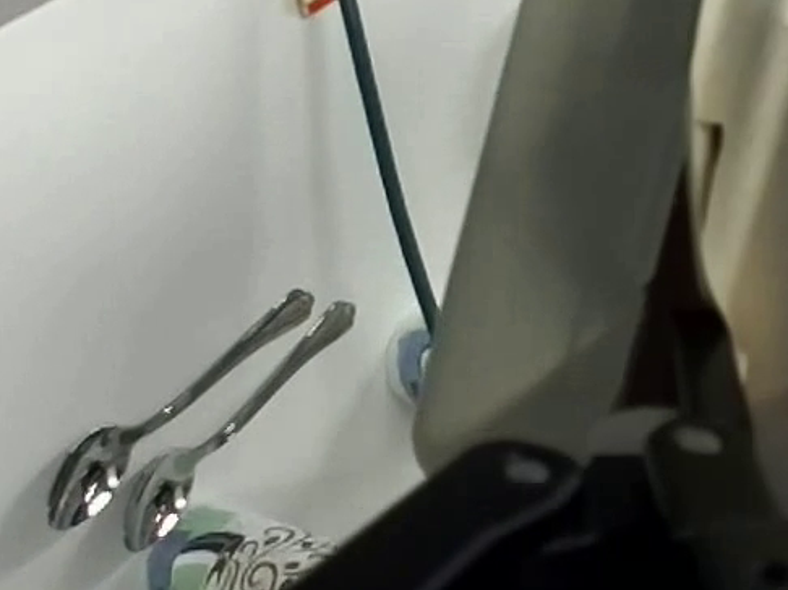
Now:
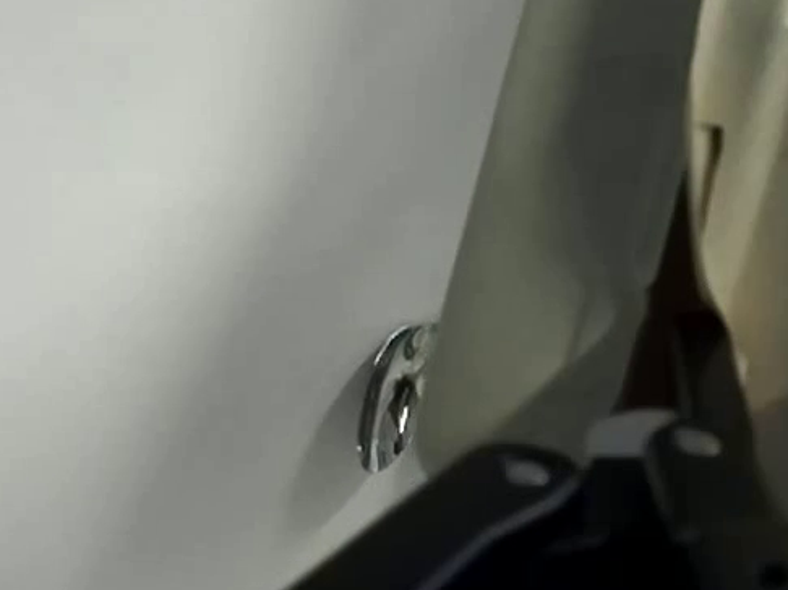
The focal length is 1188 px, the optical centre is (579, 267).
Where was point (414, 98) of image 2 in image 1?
[140, 257]
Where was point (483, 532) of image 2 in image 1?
on the gripper
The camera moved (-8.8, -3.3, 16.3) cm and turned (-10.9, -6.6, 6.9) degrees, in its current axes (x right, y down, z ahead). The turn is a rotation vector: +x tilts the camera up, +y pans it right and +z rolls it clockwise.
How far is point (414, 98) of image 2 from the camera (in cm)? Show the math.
Same point in image 1: (140, 257)
Lens distortion: small
With the camera's turn undone = (140, 257) rotated by (10.9, 6.6, -6.9) degrees = (273, 77)
Disparity in x = 273 - 414 = -141 px
Pixels from centre = 273 - 579 = -306 px
Depth = (focal length * move right - pixels from centre * move ahead) / disparity = (1188 * (-8.8) - (-306) * 16.3) / (-141) = (-10454.4 - (-4987.8)) / (-141) = -5466.6 / (-141) = 38.8 cm
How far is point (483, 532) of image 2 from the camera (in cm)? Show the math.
Same point in image 1: it moves with the camera, so can't triangulate
Depth ~ 10.9 cm
